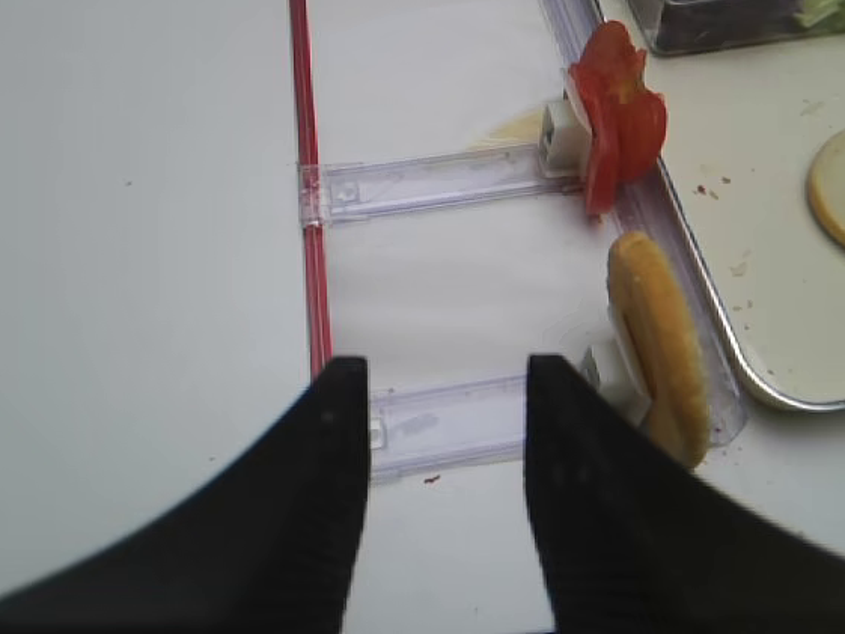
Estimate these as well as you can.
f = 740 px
To get my fingers lined up with the tomato slices at (618, 130), which way and how far do I move sideways? Tell me briefly. -> Just about 8.9 cm right.
What is the distance between the camera and the tomato slices at (618, 130)? Tell me briefly. -> About 37.0 cm from the camera.
